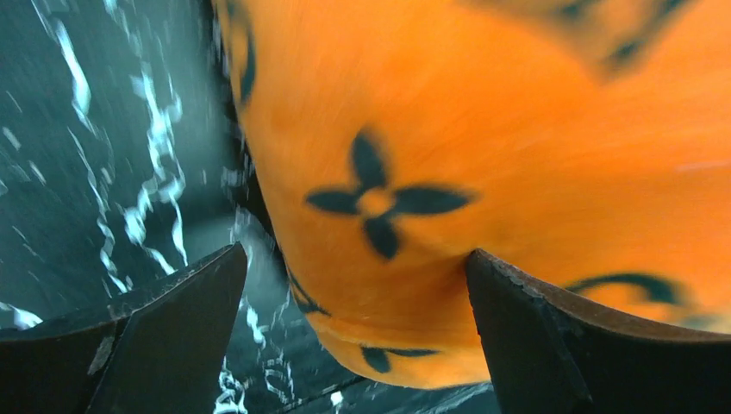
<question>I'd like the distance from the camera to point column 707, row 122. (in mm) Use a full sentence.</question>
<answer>Point column 707, row 122 is at a depth of 122 millimeters.</answer>
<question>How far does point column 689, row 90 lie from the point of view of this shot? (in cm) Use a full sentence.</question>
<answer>Measured from the camera, point column 689, row 90 is 12.0 centimeters away.</answer>
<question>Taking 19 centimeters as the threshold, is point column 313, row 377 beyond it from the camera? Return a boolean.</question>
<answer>True</answer>
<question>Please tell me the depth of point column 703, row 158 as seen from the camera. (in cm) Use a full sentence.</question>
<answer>The z-distance from the camera to point column 703, row 158 is 12.6 centimeters.</answer>
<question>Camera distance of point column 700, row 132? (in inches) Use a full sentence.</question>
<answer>Point column 700, row 132 sits 4.8 inches from the camera.</answer>
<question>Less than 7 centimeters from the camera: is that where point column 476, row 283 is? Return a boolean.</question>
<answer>False</answer>
